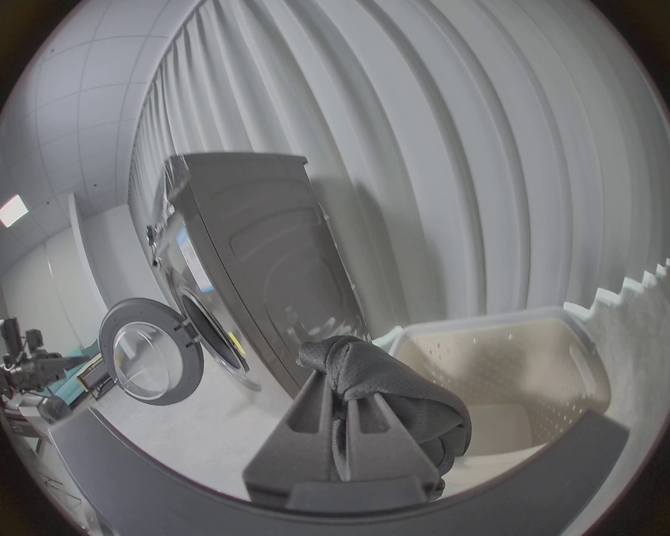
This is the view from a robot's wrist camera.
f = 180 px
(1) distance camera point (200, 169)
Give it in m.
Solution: approximately 0.250m
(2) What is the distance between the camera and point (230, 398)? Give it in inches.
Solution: approximately 30.2in
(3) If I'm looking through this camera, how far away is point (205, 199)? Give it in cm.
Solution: approximately 25.8cm
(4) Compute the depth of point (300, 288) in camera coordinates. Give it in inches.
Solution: approximately 16.7in
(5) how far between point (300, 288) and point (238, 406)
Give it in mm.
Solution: approximately 826mm
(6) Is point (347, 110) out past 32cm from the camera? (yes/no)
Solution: yes
